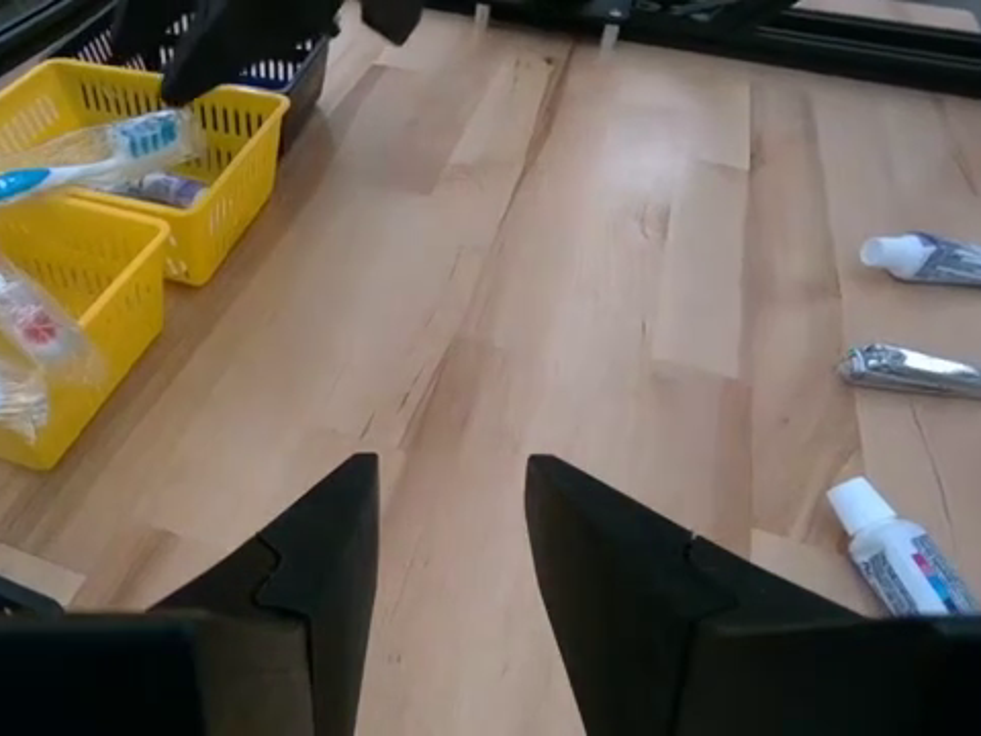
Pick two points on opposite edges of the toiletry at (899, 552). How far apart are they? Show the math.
Actual size: about 2.5 cm
Edge pixels: (867, 577), (926, 533)
Size in the image = sqrt((926 - 867)^2 + (577 - 533)^2) = 74 px
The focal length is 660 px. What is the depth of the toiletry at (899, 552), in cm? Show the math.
Depth = focal length * actual size / size in the image = 660 * 2.5 / 74 = 22.3 cm
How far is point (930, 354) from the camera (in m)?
0.323
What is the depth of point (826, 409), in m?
0.299
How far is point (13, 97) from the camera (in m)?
0.361
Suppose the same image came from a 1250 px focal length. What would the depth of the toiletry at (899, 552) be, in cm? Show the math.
Depth = focal length * actual size / size in the image = 1250 * 2.5 / 74 = 42.2 cm
